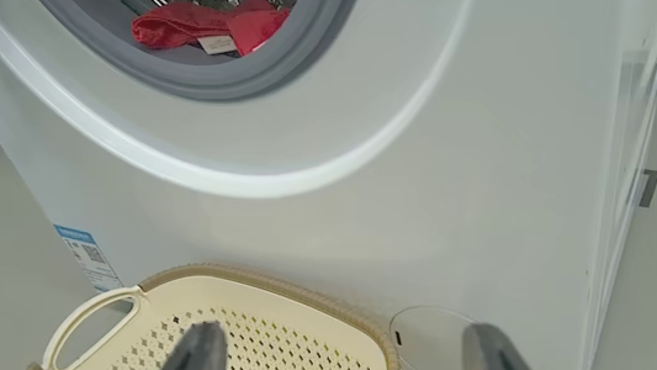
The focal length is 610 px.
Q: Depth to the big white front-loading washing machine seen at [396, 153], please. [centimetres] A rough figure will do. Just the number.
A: 43
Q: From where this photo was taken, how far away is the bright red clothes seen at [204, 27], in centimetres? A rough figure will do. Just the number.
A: 54
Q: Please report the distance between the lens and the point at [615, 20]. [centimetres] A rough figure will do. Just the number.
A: 33
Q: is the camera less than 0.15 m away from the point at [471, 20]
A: no
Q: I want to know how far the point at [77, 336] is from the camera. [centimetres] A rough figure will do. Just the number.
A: 52
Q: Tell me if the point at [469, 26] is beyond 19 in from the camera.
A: no
